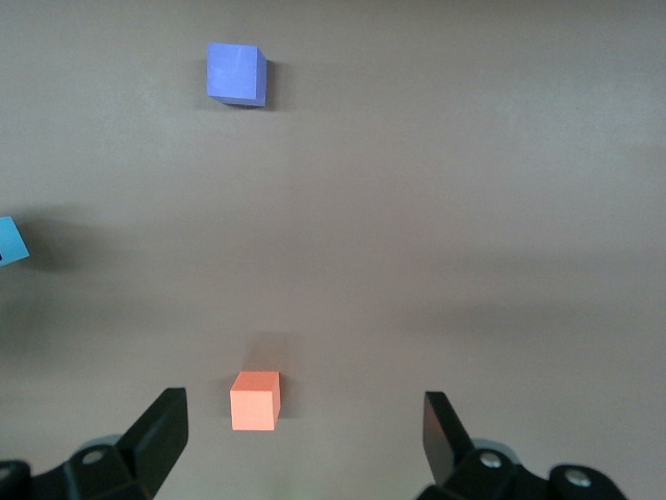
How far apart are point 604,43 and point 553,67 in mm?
69

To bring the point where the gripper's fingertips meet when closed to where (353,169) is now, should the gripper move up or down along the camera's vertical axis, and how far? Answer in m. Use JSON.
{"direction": "up", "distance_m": 0.174}

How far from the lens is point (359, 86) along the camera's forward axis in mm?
536

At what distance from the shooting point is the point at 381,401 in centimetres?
63.1

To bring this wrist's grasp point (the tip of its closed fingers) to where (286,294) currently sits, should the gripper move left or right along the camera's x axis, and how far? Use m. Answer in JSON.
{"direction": "left", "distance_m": 0.062}

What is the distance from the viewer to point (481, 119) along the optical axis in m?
0.542

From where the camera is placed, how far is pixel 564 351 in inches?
23.98

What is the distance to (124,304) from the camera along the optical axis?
604mm

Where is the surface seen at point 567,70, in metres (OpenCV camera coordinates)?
(0.307, -0.240, 0.528)

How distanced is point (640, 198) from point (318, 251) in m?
0.459

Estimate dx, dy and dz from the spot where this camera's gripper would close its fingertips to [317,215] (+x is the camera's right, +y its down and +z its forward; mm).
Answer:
(-14, -111, 408)

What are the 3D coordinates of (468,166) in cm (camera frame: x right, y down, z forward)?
(18.4, -11.8, 55.5)

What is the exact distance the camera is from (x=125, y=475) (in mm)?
108

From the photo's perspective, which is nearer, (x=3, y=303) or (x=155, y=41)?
(x=155, y=41)

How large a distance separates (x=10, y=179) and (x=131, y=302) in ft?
0.785

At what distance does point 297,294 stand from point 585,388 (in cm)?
47.0

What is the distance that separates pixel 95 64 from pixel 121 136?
0.098 metres

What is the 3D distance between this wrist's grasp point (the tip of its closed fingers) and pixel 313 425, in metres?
0.526

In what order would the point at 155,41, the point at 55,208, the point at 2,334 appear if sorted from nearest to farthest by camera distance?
1. the point at 155,41
2. the point at 55,208
3. the point at 2,334

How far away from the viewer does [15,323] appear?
0.612 m

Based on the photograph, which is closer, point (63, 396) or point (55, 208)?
point (55, 208)

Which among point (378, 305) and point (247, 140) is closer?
point (247, 140)

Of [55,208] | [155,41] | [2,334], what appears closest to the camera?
[155,41]

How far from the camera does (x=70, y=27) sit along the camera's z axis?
525mm

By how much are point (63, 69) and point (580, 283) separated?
2.568ft

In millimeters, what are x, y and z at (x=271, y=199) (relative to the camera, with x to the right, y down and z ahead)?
(-91, -73, 568)

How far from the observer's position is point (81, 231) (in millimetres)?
581
